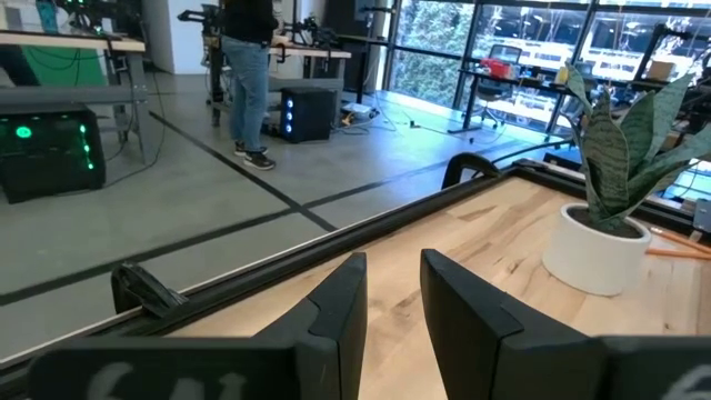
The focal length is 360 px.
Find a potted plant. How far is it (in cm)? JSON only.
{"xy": [593, 256], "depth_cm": 40.2}
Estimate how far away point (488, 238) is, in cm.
51.2
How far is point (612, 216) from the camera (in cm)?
40.9
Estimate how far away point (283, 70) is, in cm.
379.1
